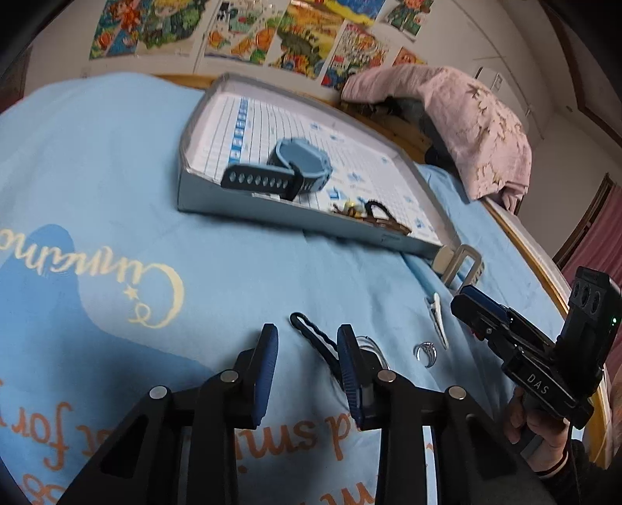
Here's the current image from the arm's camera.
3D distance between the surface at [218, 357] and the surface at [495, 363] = 25.1 cm.
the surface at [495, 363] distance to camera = 17.6 cm.
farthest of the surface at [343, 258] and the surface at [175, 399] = The surface at [343, 258].
